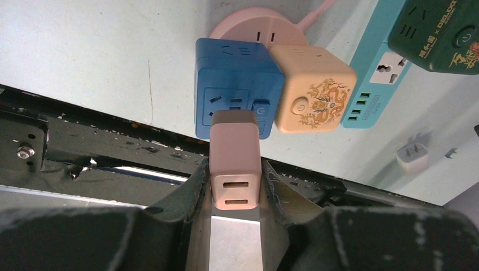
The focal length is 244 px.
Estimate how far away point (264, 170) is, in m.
0.125
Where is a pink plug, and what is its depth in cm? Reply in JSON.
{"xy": [236, 144], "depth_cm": 12.4}
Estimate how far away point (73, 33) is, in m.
0.201
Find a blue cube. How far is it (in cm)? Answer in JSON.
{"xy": [240, 79], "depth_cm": 16.0}
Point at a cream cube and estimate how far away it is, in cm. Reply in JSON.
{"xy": [313, 90], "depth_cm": 17.8}
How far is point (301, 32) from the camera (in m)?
0.210
